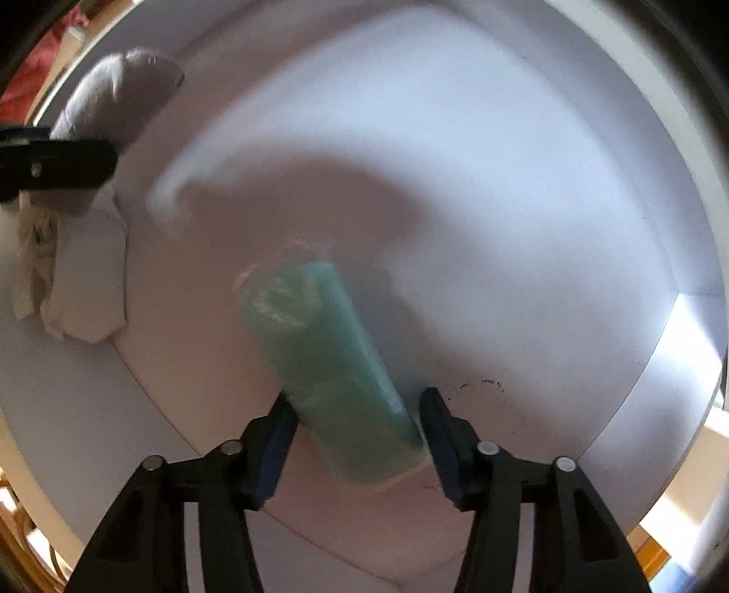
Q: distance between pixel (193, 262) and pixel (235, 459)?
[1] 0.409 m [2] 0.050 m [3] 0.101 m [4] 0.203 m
[3]
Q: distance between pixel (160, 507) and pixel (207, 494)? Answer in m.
0.018 m.
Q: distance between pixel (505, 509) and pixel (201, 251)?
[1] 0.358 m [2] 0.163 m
[2]
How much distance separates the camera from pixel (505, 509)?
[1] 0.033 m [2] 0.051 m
[2]
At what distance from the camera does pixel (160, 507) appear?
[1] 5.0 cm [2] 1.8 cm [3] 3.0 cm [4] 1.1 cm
[1]
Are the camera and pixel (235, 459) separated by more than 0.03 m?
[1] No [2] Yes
[2]
